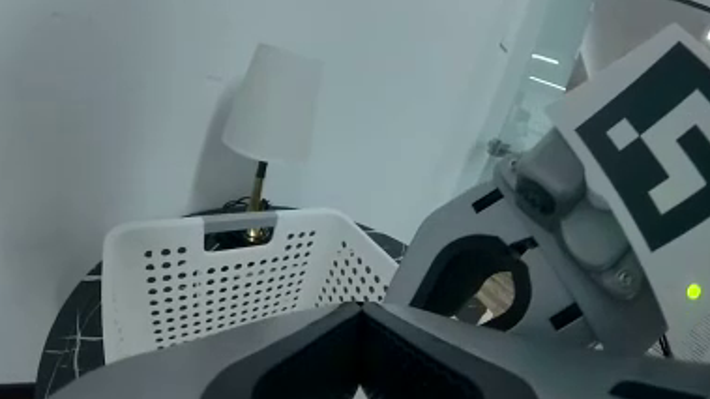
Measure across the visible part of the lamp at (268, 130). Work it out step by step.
Real size ≈ 13.9 cm
Edges: (229, 118), (310, 143)
Size in the image = √((310 − 229)² + (143 − 118)²) = 85 px
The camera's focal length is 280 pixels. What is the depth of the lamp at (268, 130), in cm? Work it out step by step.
Depth = focal length × real size ÷ size in the image = 280 × 13.9 ÷ 85 = 45.8 cm
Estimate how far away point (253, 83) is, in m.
0.421
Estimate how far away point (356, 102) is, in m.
0.729
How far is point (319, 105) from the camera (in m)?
0.667
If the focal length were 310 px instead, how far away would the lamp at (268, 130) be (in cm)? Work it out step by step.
Depth = focal length × real size ÷ size in the image = 310 × 13.9 ÷ 85 = 50.7 cm
